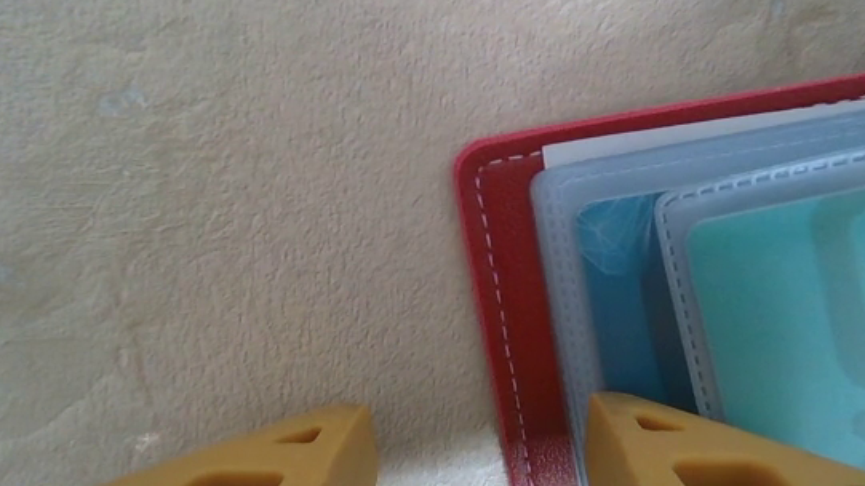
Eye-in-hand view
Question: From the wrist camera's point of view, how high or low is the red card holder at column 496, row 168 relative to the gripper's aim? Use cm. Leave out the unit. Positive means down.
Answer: -3.6

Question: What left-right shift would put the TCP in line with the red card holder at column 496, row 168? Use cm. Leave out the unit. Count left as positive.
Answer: -0.3

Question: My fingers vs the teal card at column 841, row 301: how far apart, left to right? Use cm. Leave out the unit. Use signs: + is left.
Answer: -5.5

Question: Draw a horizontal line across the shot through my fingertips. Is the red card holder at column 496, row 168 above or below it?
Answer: above

